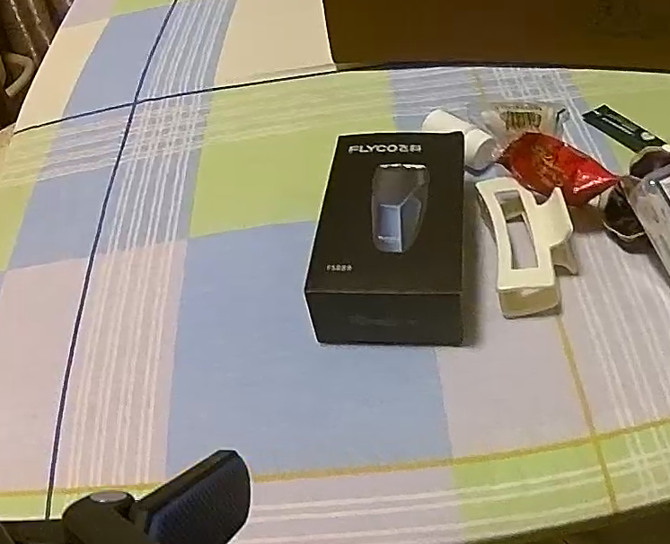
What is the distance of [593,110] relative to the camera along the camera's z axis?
459 mm

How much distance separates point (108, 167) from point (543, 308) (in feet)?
1.123

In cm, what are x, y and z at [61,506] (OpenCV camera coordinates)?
(-15.1, 12.1, 32.2)

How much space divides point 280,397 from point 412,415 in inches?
2.75

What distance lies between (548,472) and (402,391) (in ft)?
0.277

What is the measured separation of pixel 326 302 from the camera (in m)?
0.335

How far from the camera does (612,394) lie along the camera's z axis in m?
0.313

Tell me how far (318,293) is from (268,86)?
0.261m

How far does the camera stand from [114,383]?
0.368 m

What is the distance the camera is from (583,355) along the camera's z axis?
33.1 centimetres

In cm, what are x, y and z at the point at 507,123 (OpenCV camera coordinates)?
(10.9, -9.6, 41.3)

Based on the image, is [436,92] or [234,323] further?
[436,92]

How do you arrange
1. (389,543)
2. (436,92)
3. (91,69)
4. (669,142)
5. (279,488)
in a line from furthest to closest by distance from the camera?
(91,69)
(436,92)
(669,142)
(279,488)
(389,543)

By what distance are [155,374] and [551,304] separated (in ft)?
0.729

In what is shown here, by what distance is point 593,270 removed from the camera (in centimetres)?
36.4

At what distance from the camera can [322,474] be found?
12.34 inches

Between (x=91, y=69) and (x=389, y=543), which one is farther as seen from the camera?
(x=91, y=69)

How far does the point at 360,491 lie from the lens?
0.305 meters

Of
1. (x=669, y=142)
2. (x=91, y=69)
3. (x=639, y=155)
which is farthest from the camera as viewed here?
(x=91, y=69)

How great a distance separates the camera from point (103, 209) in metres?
0.467

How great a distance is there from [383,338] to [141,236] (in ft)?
0.627

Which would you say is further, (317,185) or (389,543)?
(317,185)

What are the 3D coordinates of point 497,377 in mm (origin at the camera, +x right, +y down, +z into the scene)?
(82, 54, 332)
